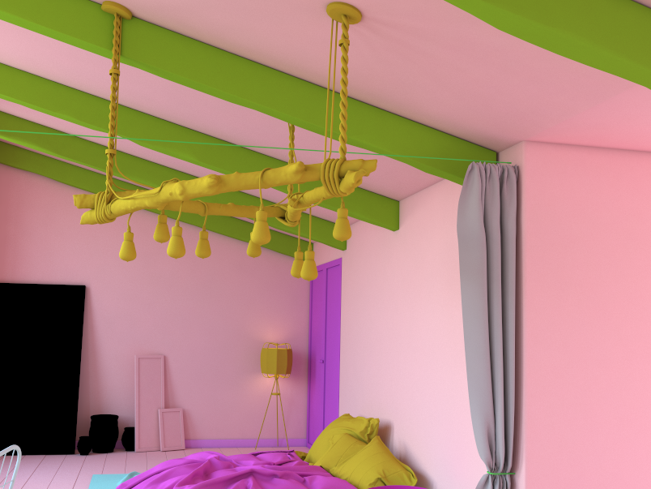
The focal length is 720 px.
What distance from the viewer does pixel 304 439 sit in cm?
1023

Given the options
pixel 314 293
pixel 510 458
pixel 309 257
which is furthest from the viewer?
pixel 314 293

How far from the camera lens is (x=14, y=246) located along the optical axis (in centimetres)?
956

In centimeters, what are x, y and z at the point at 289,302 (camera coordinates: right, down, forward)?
(-53, 84, 1043)

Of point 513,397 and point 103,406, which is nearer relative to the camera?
point 513,397

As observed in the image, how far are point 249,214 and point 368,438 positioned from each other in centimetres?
309

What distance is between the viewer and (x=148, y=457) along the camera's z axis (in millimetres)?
8989

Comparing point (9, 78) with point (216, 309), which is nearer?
point (9, 78)

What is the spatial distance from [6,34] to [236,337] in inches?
221

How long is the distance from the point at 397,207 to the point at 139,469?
431cm

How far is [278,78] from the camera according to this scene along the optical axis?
4780 millimetres

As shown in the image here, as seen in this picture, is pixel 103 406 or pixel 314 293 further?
pixel 314 293

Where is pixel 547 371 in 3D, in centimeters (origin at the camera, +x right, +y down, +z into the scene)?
(144, 82, 467)

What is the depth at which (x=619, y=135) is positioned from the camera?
4668 millimetres

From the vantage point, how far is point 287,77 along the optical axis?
15.7ft

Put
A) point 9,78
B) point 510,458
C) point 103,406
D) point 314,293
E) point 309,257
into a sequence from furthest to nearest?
point 314,293 > point 103,406 > point 9,78 > point 510,458 > point 309,257

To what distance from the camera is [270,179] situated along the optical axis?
12.2 feet

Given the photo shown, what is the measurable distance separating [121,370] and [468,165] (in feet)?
21.1

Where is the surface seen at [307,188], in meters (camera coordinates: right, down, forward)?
(-0.17, -0.53, 6.84)

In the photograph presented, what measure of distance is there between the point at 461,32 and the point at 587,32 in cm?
82

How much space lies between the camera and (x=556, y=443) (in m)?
4.63

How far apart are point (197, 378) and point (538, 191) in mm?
6477

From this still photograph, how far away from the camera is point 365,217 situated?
274 inches
